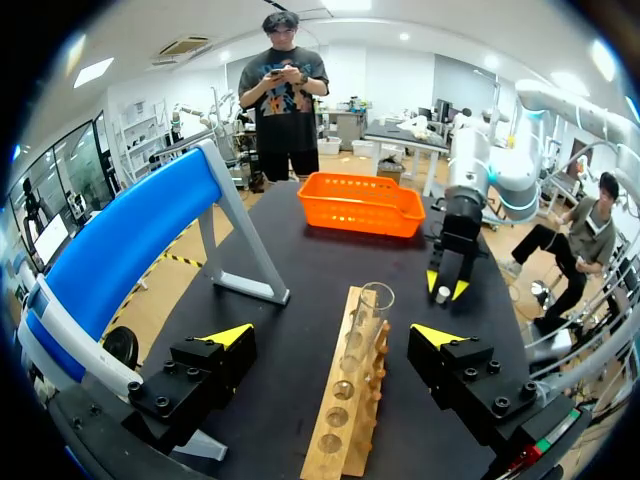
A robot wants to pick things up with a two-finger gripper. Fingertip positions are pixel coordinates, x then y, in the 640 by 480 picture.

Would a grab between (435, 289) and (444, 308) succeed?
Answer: Yes

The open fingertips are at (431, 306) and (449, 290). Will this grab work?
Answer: Yes

